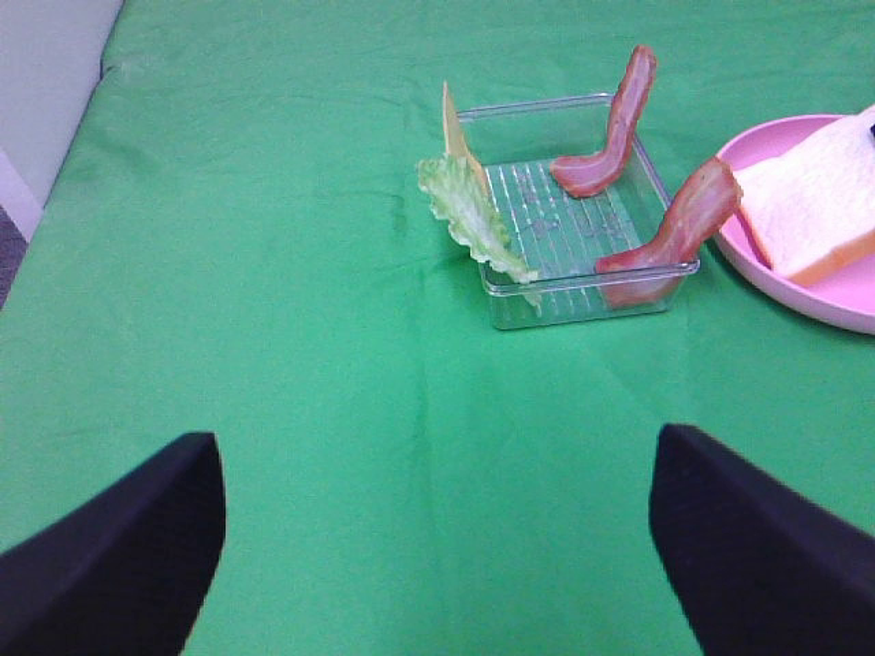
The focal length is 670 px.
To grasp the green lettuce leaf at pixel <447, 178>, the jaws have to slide right.
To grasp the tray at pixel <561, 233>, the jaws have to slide right.
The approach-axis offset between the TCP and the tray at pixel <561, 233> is 38.5 cm.
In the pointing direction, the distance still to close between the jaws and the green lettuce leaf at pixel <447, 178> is 32.7 cm.
